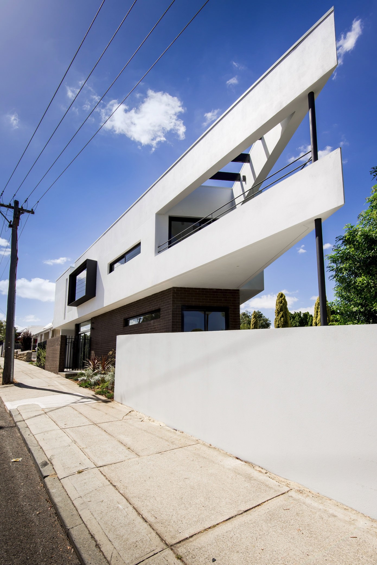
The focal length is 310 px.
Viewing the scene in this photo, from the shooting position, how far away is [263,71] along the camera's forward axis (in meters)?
7.11

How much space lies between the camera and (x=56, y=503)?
3230mm

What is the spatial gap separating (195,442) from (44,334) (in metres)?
41.2

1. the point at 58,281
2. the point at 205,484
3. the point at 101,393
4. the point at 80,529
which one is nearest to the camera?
the point at 80,529

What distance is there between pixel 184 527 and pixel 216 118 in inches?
348

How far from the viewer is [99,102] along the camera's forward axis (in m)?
8.35

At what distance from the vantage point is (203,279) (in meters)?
9.42

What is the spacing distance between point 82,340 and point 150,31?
54.1ft

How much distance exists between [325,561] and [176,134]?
9852 mm

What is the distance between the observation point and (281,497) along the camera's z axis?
3273 millimetres

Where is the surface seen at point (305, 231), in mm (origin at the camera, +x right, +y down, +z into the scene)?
(2388, -1032, 6262)

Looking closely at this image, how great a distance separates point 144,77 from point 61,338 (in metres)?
12.9

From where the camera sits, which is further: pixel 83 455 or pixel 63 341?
pixel 63 341

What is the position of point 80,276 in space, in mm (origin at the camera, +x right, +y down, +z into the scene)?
(-6215, -359, 17688)

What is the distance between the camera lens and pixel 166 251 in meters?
9.46

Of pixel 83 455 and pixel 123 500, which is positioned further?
pixel 83 455

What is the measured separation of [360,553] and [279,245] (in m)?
5.49

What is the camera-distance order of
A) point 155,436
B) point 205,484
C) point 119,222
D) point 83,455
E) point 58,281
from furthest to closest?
point 58,281
point 119,222
point 155,436
point 83,455
point 205,484

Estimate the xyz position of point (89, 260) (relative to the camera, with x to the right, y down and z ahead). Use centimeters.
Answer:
(-506, -111, 1574)

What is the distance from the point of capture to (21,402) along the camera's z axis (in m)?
8.96

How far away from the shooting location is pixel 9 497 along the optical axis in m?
3.52

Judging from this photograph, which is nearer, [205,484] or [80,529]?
[80,529]

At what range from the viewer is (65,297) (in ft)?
68.2
